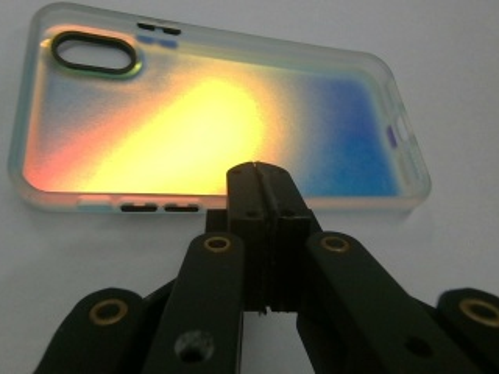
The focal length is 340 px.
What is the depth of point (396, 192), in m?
0.145
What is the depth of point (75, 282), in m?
0.098
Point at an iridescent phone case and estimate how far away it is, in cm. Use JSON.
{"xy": [220, 98], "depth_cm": 13.9}
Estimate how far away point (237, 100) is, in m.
0.141
